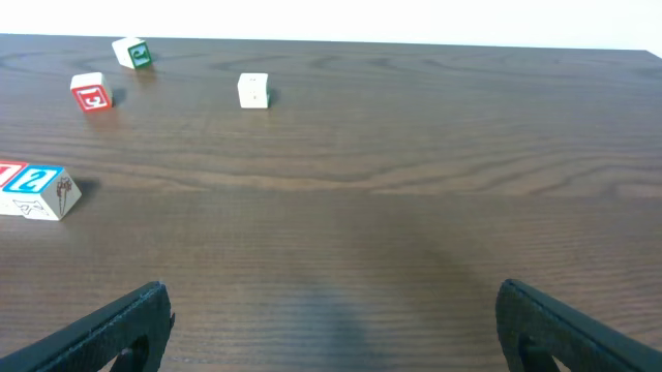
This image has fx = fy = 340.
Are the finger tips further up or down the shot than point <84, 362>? Up.
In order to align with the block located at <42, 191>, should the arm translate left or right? left
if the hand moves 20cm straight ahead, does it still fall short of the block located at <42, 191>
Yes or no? No.
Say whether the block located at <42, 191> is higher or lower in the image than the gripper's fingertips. Higher.
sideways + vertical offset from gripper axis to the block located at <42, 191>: 21.0cm left and 3.5cm down.
